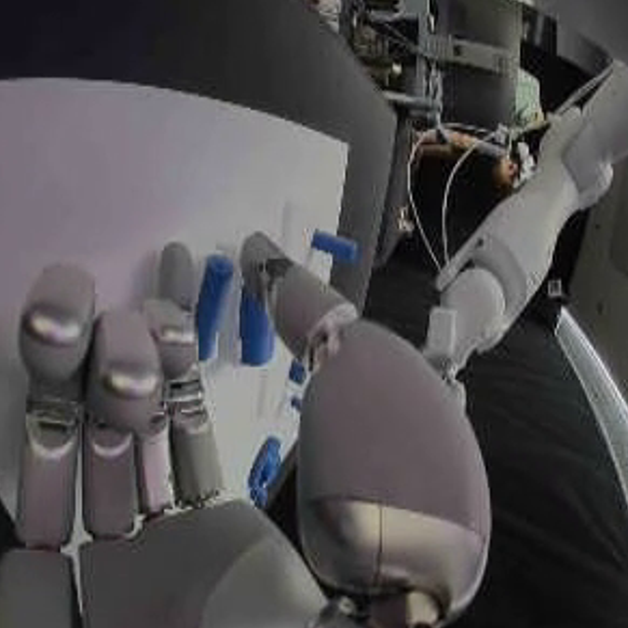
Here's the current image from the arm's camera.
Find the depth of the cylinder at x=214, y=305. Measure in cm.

15

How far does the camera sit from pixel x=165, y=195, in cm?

12

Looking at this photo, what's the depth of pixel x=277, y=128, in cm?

20

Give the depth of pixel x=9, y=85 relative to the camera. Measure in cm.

4

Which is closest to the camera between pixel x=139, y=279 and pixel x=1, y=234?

pixel x=1, y=234

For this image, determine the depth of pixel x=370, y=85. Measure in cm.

40

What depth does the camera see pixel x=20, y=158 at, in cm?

5

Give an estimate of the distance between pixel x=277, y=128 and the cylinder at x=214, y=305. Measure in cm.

12

